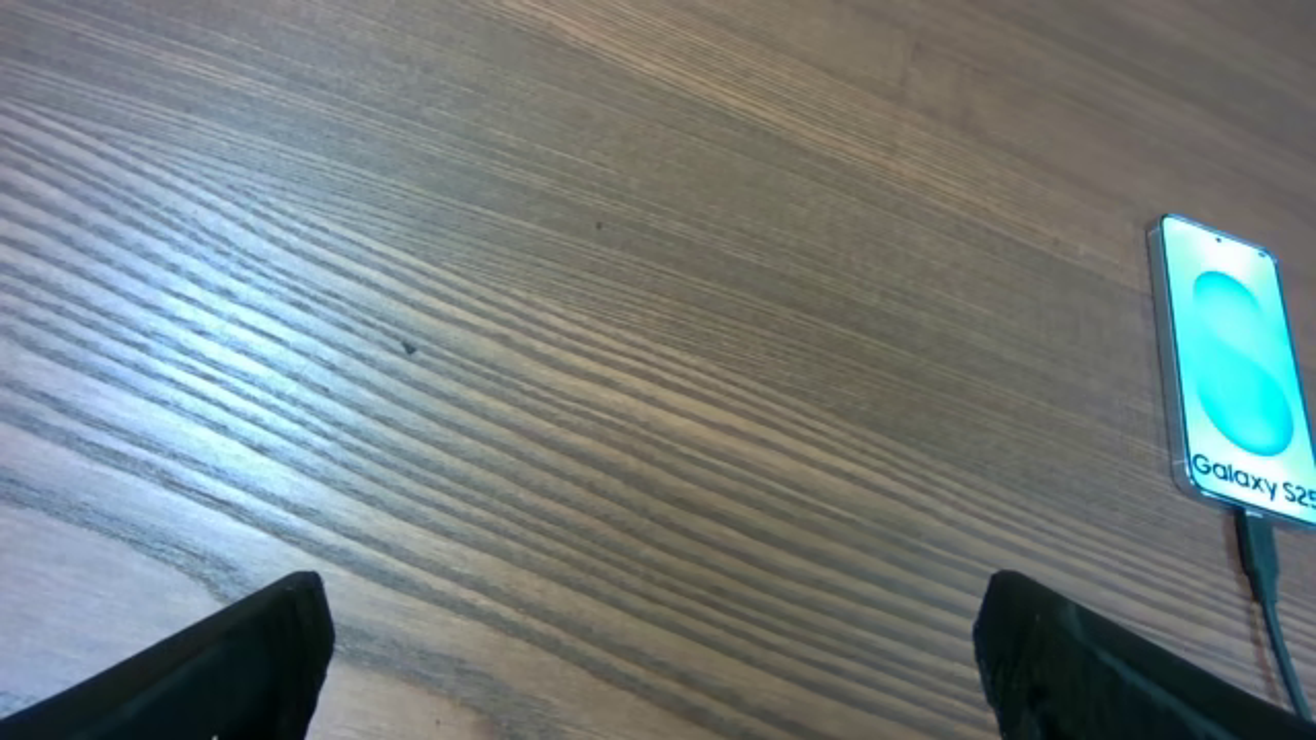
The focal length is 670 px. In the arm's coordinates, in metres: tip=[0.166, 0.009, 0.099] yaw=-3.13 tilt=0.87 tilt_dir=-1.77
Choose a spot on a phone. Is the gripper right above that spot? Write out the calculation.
Phone: at (1236, 410)
Where the gripper would land: (560, 624)
Error right in the image ~ 0.292 m
Error up in the image ~ 0.093 m
Image right, in the arm's axes = (cos(yaw), sin(yaw)) = (cos(-3.13), sin(-3.13)) = (-1.000, -0.012)
Image up, in the arm's axes = (-sin(yaw), cos(yaw)) = (0.012, -1.000)
Move = error right * image right + error up * image up = 0.292 * (-1.000, -0.012) + 0.093 * (0.012, -1.000) = (-0.291, -0.097) m
New position = tip + move = (0.166, 0.009) + (-0.291, -0.097) = (-0.125, -0.088) m
Distance to move = sqrt((-0.291)**2 + (-0.097)**2) = 0.307 m
Lined up (within 0.02 m)? 0.307 >= 0.02, so no
